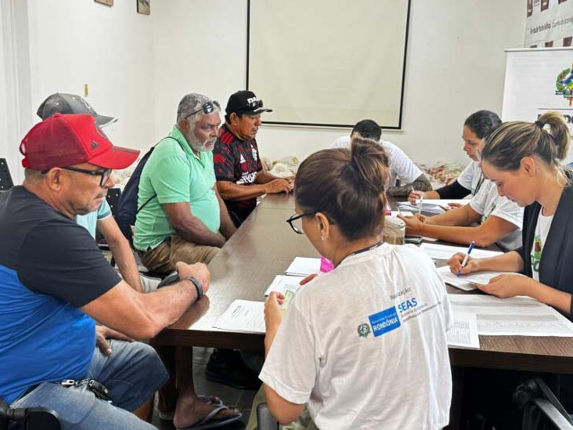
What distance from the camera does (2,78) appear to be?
13.0 feet

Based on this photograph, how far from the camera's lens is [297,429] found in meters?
1.26

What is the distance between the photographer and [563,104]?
3.33 meters

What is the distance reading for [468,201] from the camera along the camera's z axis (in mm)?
2977

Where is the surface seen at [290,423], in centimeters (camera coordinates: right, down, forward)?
(1, 41, 120)

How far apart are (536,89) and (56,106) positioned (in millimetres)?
2607

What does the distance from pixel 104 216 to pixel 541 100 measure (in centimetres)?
256

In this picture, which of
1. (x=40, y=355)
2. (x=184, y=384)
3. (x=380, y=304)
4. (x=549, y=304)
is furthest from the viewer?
(x=184, y=384)

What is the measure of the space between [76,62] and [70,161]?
3706 millimetres

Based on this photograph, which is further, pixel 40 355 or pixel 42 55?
pixel 42 55

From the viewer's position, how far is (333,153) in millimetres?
1166

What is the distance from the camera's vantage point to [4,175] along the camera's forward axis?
152 inches

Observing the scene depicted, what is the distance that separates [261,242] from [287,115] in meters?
4.26

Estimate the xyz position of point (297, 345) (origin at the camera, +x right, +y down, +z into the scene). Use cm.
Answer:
(2, 23, 109)

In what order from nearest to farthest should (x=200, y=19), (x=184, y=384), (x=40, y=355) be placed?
(x=40, y=355) < (x=184, y=384) < (x=200, y=19)

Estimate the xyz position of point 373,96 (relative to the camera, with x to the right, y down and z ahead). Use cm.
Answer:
(92, -125, 642)

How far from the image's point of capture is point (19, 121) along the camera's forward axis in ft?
13.5

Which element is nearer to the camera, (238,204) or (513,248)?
(513,248)

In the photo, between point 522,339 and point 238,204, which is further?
point 238,204

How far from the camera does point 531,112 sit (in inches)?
140

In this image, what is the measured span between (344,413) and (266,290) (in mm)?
721

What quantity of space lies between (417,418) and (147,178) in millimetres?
1862

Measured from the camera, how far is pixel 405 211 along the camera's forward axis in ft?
9.93
